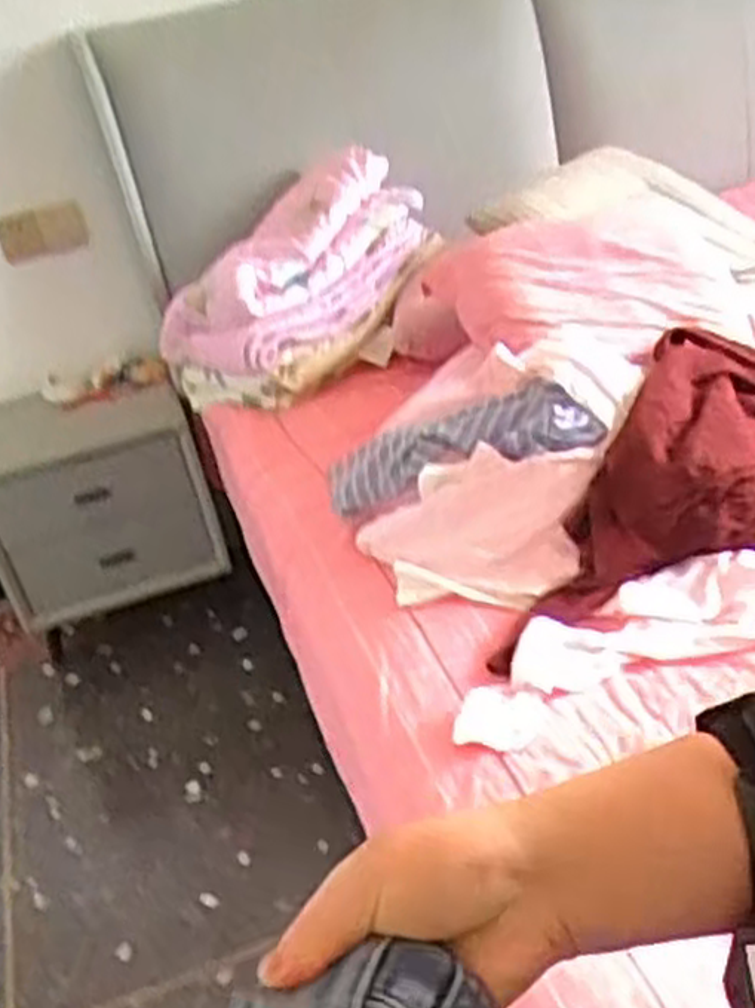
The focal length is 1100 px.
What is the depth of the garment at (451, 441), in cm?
145.6
